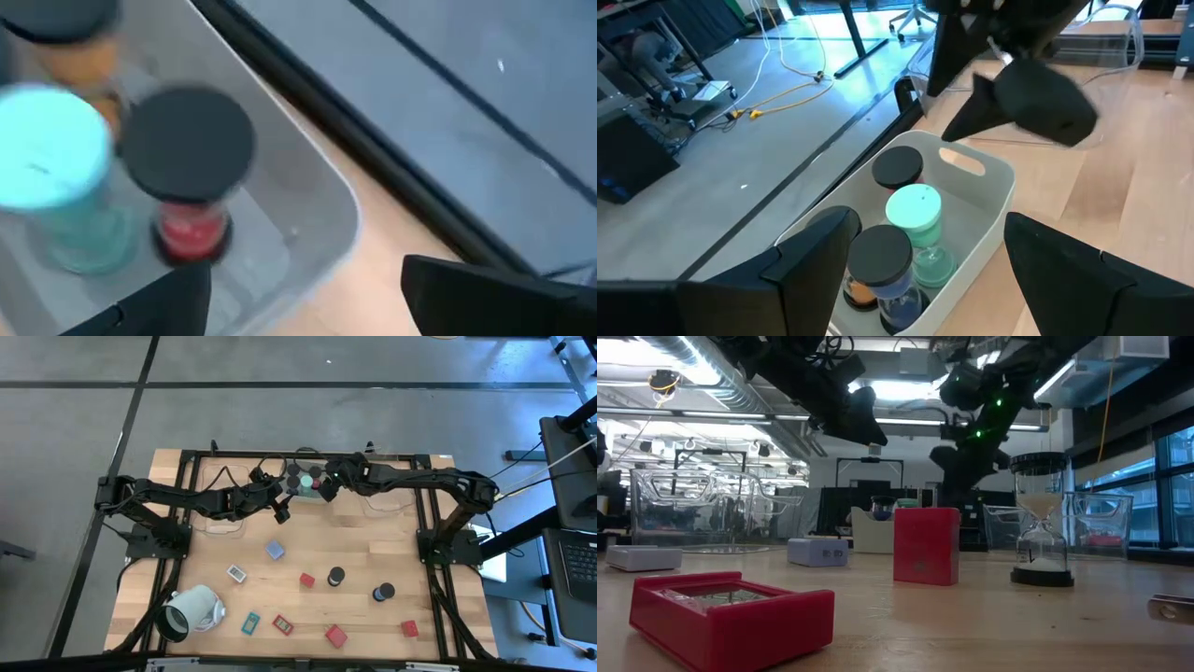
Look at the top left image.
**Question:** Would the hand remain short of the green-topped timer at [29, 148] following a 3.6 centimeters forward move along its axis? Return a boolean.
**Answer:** false

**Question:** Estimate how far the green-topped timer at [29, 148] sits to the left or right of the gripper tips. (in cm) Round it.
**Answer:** Best guess: 9 centimeters to the left.

